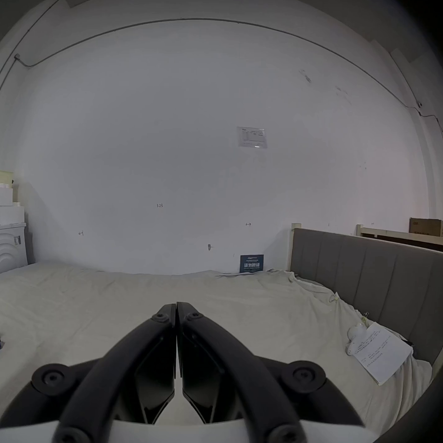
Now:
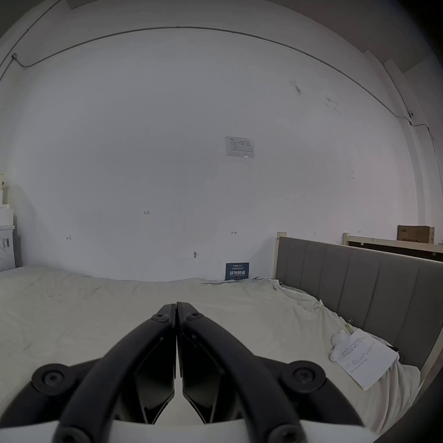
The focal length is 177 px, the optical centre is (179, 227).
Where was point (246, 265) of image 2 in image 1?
[261, 257]
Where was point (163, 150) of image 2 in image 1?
[174, 142]
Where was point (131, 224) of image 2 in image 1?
[144, 217]
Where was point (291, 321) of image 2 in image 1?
[308, 314]
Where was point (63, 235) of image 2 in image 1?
[76, 230]
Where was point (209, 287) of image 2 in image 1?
[224, 280]
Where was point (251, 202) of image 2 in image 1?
[265, 194]
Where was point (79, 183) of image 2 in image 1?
[89, 178]
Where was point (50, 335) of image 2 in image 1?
[64, 332]
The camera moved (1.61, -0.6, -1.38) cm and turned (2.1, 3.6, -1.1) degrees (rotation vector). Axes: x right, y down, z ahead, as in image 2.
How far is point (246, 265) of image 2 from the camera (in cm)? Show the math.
In image 1: (261, 257)
Lens distortion: too large to triangulate
Depth: about 121.8 cm
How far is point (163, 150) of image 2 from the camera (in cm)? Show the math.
In image 1: (174, 142)
Lens distortion: too large to triangulate
Depth: about 120.2 cm
